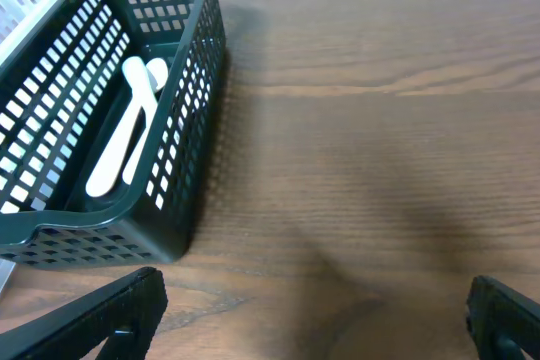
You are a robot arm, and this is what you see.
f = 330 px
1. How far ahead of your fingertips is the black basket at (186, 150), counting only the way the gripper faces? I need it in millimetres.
133 mm
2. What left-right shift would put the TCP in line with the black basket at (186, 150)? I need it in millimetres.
86 mm left
